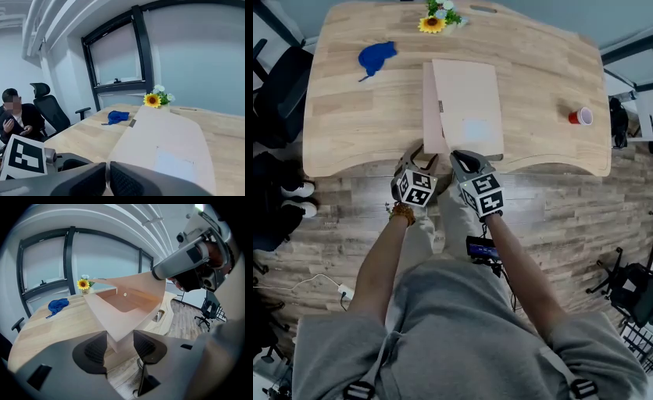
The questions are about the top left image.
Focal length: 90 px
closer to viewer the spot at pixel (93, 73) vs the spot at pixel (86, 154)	spot at pixel (86, 154)
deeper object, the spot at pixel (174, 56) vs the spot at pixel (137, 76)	spot at pixel (137, 76)
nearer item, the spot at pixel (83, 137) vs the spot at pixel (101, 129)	spot at pixel (83, 137)
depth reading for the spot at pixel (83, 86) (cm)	130
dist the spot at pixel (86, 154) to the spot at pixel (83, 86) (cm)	120
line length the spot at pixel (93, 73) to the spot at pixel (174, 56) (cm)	112
